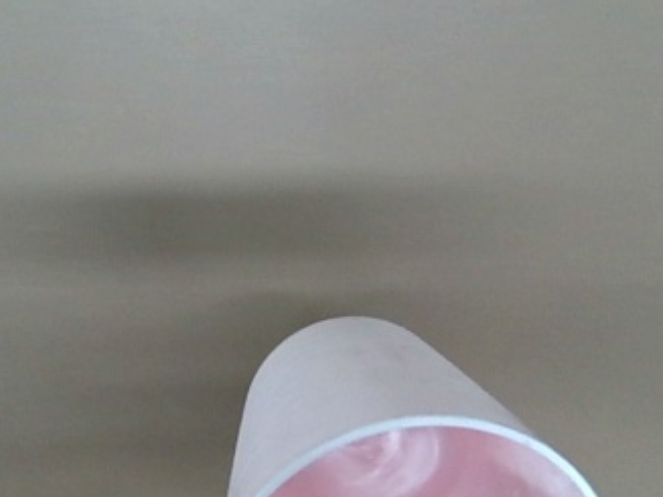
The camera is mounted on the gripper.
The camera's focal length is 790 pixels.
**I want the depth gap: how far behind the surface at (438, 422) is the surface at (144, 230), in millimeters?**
about 147 millimeters

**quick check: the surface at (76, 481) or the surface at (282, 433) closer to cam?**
the surface at (282, 433)

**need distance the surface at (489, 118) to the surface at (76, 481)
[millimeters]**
about 224 millimeters

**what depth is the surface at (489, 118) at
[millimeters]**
about 308 millimeters

